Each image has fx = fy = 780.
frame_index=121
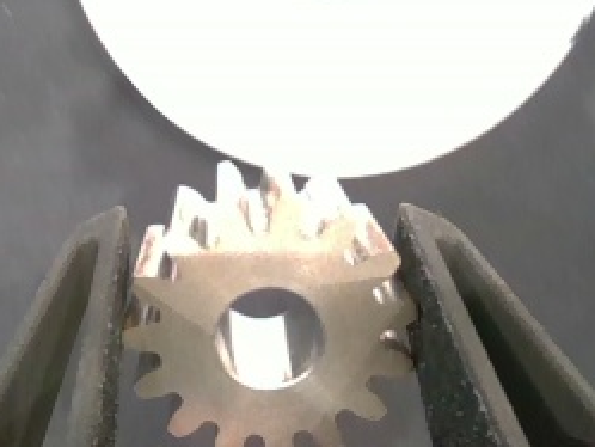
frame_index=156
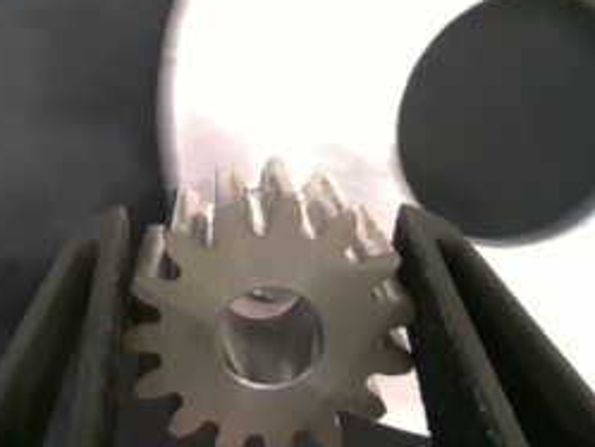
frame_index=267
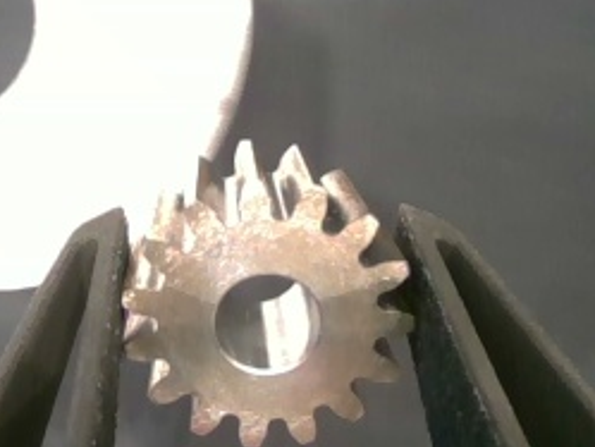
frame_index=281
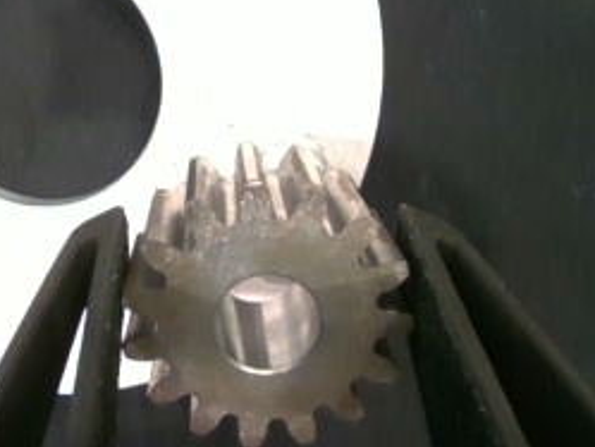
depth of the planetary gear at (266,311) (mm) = 120
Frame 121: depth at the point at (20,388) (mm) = 82
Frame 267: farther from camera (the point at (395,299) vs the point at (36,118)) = point at (36,118)
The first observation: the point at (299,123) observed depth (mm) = 210
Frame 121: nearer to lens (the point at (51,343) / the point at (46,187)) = point at (51,343)
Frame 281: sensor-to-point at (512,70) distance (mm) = 167
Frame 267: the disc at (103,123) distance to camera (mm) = 189
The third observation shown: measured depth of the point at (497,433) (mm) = 82
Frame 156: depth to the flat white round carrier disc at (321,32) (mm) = 153
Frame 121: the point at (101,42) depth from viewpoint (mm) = 208
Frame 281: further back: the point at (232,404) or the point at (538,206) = point at (538,206)
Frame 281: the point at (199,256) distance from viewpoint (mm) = 105
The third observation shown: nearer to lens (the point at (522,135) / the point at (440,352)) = point at (440,352)
